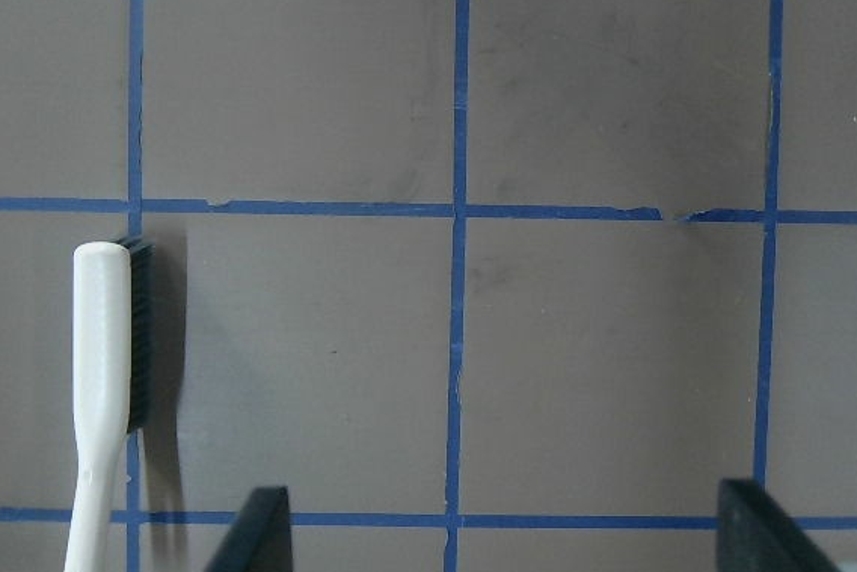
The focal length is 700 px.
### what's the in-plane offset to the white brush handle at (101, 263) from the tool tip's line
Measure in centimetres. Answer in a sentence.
The gripper is lined up with the white brush handle at (101, 263) once it moves 24.7 cm to the left and 1.7 cm up.

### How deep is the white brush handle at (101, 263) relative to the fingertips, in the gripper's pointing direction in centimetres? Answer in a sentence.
The forward distance from the fingertips along the approach axis to the white brush handle at (101, 263) is 31.4 cm.

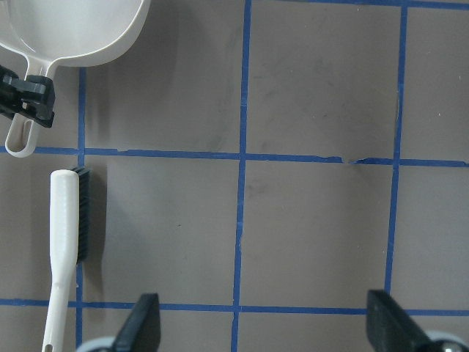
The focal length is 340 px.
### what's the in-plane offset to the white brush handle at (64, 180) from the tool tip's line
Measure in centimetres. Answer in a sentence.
The gripper is lined up with the white brush handle at (64, 180) once it moves 24.6 cm to the left and 2.5 cm up.

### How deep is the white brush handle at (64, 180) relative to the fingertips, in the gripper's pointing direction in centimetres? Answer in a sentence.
The forward distance from the fingertips along the approach axis to the white brush handle at (64, 180) is 30.4 cm.

